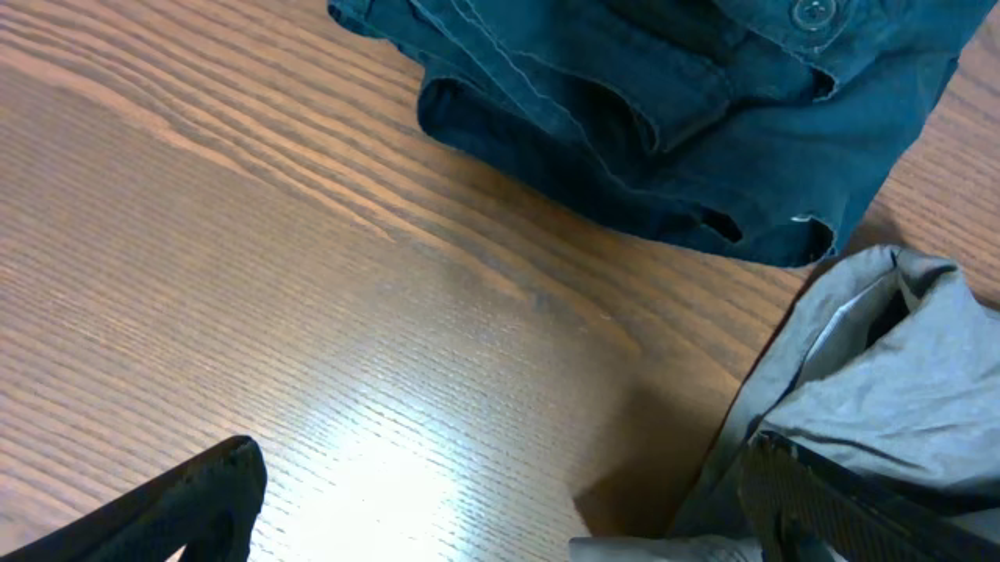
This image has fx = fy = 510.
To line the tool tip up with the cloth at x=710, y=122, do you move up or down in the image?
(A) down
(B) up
B
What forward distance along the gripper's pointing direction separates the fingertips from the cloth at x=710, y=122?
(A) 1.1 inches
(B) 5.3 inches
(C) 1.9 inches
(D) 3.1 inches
B
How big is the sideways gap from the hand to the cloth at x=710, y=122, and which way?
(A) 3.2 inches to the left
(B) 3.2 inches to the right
B
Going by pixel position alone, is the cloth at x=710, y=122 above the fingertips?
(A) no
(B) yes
B
